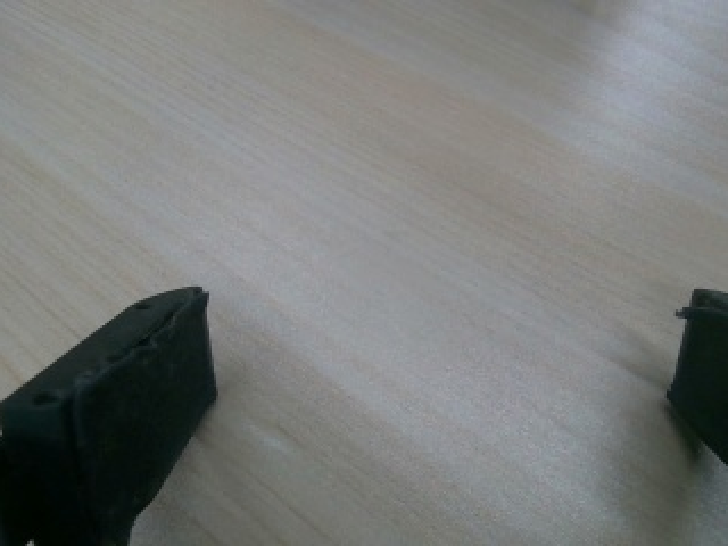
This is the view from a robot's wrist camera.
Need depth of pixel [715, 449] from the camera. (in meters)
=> 0.072 meters
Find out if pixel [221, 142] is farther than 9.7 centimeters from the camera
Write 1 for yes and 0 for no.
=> 1
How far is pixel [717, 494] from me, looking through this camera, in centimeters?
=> 8.7 centimeters
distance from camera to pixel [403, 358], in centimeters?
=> 10.3 centimeters
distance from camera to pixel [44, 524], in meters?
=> 0.058 meters
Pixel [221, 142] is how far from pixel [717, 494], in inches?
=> 5.3 inches
